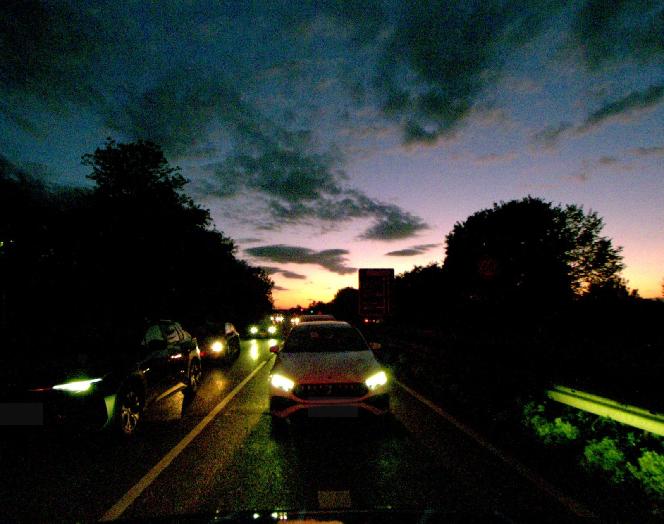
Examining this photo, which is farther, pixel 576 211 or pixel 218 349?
pixel 576 211

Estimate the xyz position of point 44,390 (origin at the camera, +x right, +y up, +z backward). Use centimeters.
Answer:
(-331, -144, -391)

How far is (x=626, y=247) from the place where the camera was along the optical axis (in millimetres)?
30071

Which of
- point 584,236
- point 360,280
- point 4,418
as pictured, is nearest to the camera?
point 4,418

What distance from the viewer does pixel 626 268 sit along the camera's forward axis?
29.4 m

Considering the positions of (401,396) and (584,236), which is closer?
(401,396)

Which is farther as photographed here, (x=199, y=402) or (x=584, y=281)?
(x=584, y=281)

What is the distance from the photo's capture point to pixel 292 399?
185 inches

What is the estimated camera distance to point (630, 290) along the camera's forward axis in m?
65.1

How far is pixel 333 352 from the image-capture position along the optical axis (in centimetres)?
719

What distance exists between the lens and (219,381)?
31.3 ft

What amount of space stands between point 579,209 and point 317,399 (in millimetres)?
33247

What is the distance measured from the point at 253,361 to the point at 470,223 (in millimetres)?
31461

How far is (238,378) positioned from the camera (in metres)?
9.90

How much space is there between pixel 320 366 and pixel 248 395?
295 cm

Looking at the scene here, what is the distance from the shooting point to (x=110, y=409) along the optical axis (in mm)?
4098

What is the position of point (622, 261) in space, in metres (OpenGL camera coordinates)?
(21.95, -0.12, -30.98)

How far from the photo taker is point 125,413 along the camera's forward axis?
4493 mm

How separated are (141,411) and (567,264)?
32.1 meters

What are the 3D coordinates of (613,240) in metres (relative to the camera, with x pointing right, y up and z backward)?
(22.22, 1.52, -32.61)

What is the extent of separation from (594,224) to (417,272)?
30355 mm

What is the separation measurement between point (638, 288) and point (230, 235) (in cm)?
6775

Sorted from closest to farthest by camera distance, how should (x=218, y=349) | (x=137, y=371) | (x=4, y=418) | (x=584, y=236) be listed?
(x=4, y=418) → (x=137, y=371) → (x=218, y=349) → (x=584, y=236)
